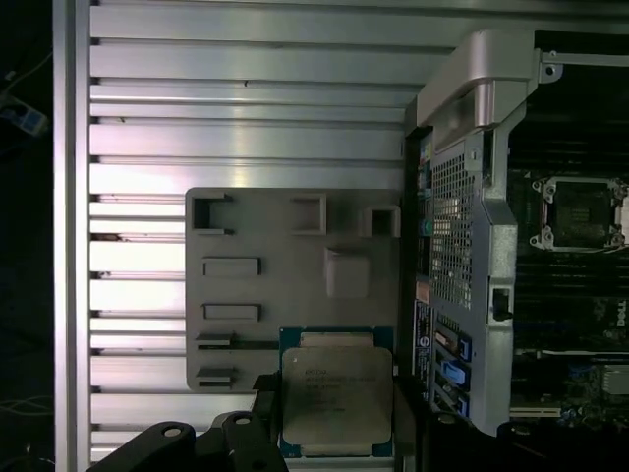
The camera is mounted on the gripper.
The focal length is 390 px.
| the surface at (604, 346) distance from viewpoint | 0.328 meters |
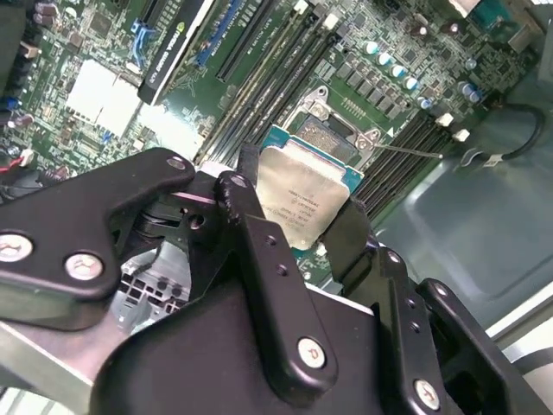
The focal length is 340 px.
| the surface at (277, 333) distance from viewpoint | 0.062 meters |
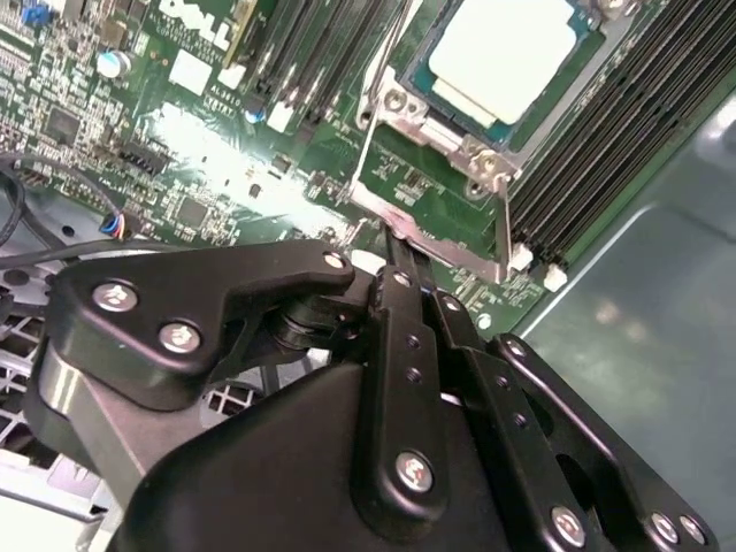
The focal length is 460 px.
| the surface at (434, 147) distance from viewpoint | 0.192 meters |
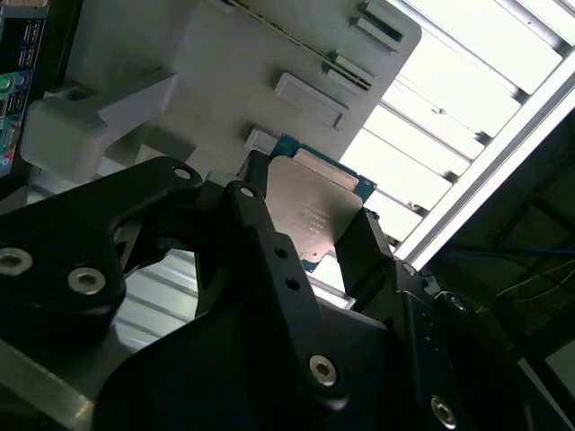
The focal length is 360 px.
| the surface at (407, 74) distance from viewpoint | 0.269 meters |
